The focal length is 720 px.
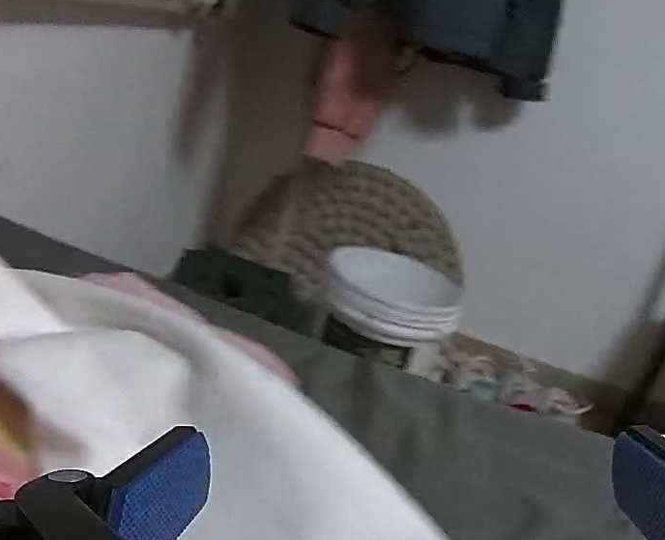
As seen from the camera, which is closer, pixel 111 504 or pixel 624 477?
pixel 111 504

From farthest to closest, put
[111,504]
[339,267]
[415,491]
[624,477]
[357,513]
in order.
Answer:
1. [339,267]
2. [415,491]
3. [357,513]
4. [624,477]
5. [111,504]

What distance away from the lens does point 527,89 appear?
1.382 m

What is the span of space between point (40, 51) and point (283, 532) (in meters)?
0.710

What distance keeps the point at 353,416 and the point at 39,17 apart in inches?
22.65

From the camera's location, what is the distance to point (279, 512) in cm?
18.2

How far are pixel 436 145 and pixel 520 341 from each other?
1.620ft

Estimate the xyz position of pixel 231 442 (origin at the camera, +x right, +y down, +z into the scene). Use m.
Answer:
(-0.029, 0.048, 0.200)

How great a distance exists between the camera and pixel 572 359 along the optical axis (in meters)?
1.626

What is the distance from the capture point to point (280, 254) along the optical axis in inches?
56.17

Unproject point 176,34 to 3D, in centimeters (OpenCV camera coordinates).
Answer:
(-25.1, -36.8, 108.6)

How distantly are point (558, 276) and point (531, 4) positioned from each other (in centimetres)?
62.8

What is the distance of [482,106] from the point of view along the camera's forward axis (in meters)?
1.496

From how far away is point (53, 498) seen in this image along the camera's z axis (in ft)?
0.308

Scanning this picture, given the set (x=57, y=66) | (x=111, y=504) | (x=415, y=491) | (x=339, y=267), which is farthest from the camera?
(x=339, y=267)

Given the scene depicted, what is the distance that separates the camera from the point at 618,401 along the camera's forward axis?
1.596 m

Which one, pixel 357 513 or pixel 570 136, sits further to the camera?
pixel 570 136

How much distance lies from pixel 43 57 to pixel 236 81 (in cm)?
73.4

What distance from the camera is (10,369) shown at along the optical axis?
20.7 cm

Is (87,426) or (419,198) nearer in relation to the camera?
(87,426)

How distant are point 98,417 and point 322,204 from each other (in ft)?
4.632

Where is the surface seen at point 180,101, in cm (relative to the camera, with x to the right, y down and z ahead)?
(-26.6, -28.9, 121.7)

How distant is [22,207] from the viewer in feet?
2.716
